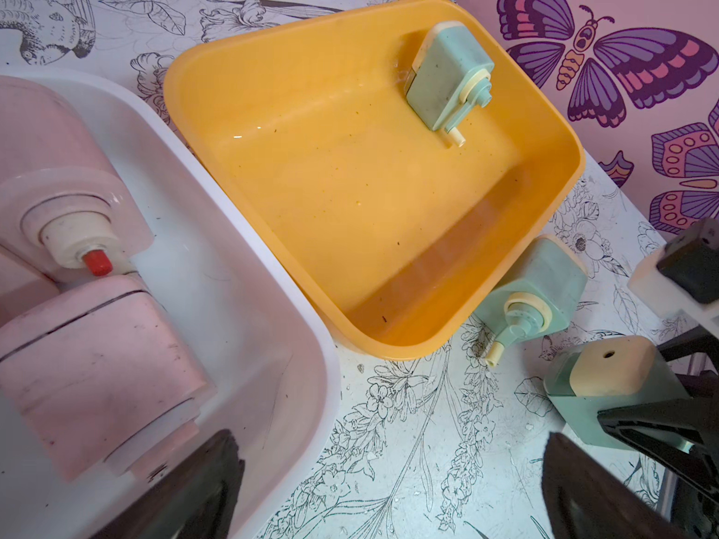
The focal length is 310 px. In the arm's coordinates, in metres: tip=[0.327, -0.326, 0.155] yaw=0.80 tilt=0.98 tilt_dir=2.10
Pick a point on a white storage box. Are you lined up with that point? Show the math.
White storage box: pixel (231, 297)
Spot straight below the gripper: (317, 442)
Offset right in the picture ≈ -0.070 m
Offset up in the picture ≈ 0.087 m
Picture right, in the arm's axes = (cos(yaw), sin(yaw)) = (cos(0.80), sin(0.80)) = (0.697, 0.717)
Picture up, in the arm's axes = (-sin(yaw), cos(yaw)) = (-0.717, 0.697)
Move = offset right · picture right + offset up · picture up = -0.070 · (0.697, 0.717) + 0.087 · (-0.717, 0.697) = (-0.111, 0.010) m
Target = tip + move = (0.327, -0.326) + (-0.111, 0.010) = (0.216, -0.316) m
Distance to move = √((-0.111)² + 0.010²) = 0.111 m
Lined up (within 0.02 m)? 0.111 ≥ 0.02, so no
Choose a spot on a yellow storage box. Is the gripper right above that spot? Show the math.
Yellow storage box: pixel (347, 193)
Spot straight below the gripper: (317, 442)
Offset right in the picture ≈ 0.006 m
Offset up in the picture ≈ 0.192 m
Picture right, in the arm's axes = (cos(yaw), sin(yaw)) = (cos(0.80), sin(0.80)) = (0.697, 0.717)
Picture up, in the arm's axes = (-sin(yaw), cos(yaw)) = (-0.717, 0.697)
Move = offset right · picture right + offset up · picture up = 0.006 · (0.697, 0.717) + 0.192 · (-0.717, 0.697) = (-0.133, 0.138) m
Target = tip + move = (0.327, -0.326) + (-0.133, 0.138) = (0.194, -0.188) m
Distance to move = √((-0.133)² + 0.138²) = 0.192 m
Lined up (within 0.02 m)? 0.192 ≥ 0.02, so no
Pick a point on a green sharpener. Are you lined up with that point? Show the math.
Green sharpener: pixel (607, 374)
Spot straight below the gripper: (317, 442)
Offset right in the picture ≈ 0.202 m
Offset up in the picture ≈ 0.042 m
Picture right, in the arm's axes = (cos(yaw), sin(yaw)) = (cos(0.80), sin(0.80)) = (0.697, 0.717)
Picture up, in the arm's axes = (-sin(yaw), cos(yaw)) = (-0.717, 0.697)
Move = offset right · picture right + offset up · picture up = 0.202 · (0.697, 0.717) + 0.042 · (-0.717, 0.697) = (0.111, 0.174) m
Target = tip + move = (0.327, -0.326) + (0.111, 0.174) = (0.438, -0.152) m
Distance to move = √(0.111² + 0.174²) = 0.206 m
Lined up (within 0.02 m)? 0.206 ≥ 0.02, so no
